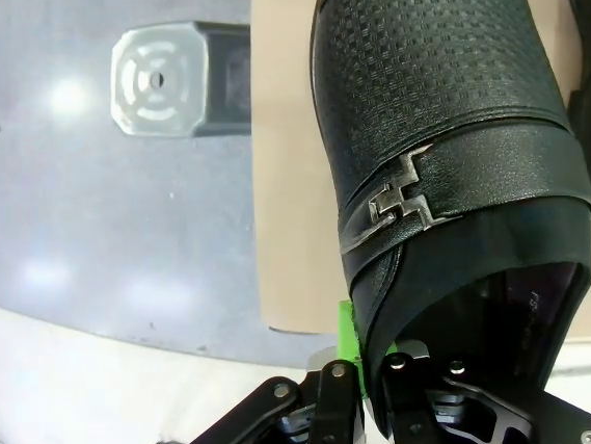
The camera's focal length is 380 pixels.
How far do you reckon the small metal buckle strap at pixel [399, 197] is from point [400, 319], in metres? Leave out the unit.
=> 0.035
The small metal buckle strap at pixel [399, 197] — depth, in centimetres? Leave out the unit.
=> 10.4
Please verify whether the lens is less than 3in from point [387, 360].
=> Nope
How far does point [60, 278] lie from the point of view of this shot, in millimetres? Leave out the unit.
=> 1557
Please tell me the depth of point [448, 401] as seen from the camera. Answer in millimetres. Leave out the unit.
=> 95
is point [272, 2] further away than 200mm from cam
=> Yep
